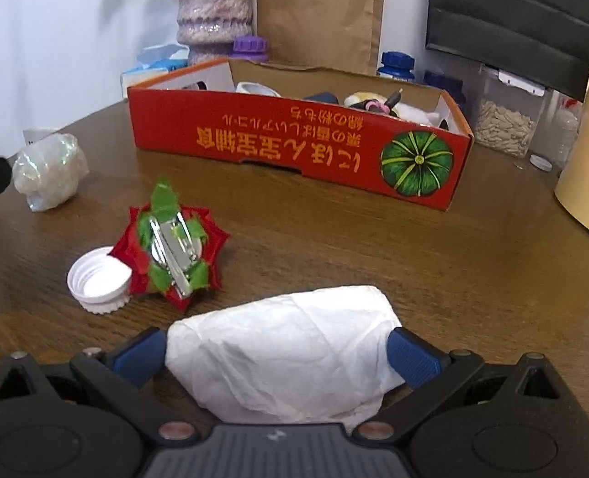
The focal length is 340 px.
Distance between pixel column 439, row 290 and pixel column 119, row 154 please
(in inches) Answer: ~13.1 inches
pixel column 119, row 154 further from lens than pixel column 213, row 194
Reply YES or NO. Answer: YES
In terms of distance to the camera, which is greater: pixel column 220, row 339 or pixel column 94, row 70? Answer: pixel column 94, row 70
Depth to pixel column 432, row 175, please. (in inches) Answer: ~10.1 inches
Is pixel column 439, row 290 nearer the camera than pixel column 412, row 3, or is it the reverse? Answer: pixel column 439, row 290
What is the direct line distance between pixel column 432, row 175 and pixel column 213, row 194 (inches)? Answer: ~7.0 inches
Distance, pixel column 412, row 3 to pixel column 94, row 70 (inches)? Answer: ~30.4 inches
